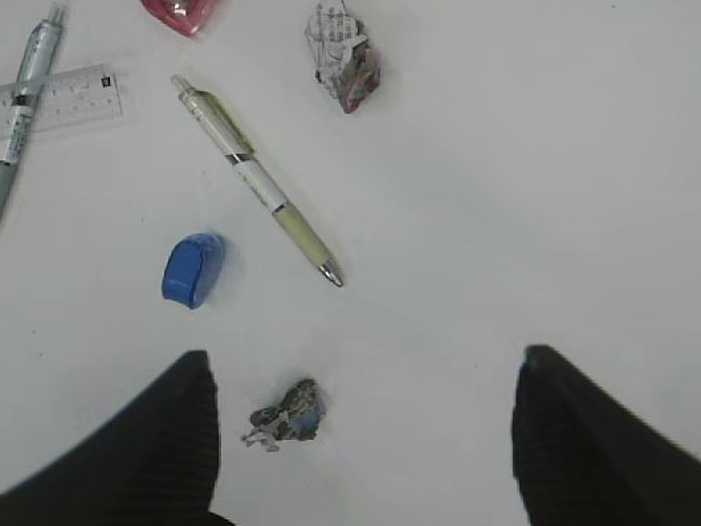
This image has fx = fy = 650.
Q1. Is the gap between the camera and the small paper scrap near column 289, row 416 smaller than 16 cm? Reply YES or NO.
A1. NO

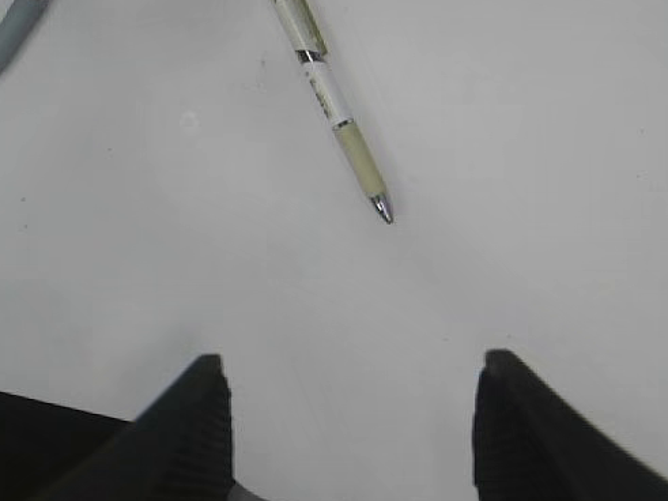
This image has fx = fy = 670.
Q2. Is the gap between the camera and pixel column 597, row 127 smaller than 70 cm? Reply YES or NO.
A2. YES

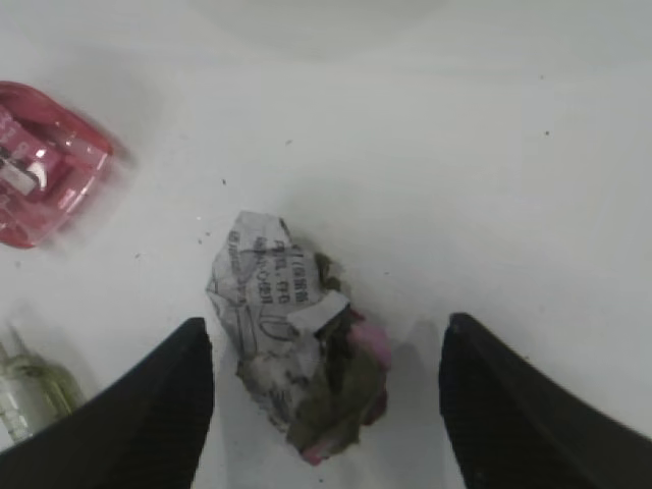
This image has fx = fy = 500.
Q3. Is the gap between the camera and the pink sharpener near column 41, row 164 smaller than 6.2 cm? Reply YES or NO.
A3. NO

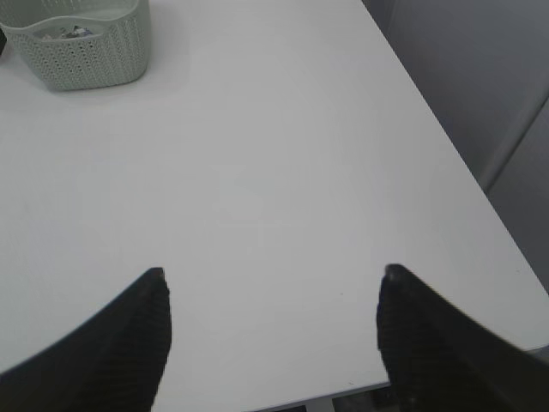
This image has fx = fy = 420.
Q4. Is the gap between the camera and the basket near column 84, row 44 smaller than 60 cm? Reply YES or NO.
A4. YES

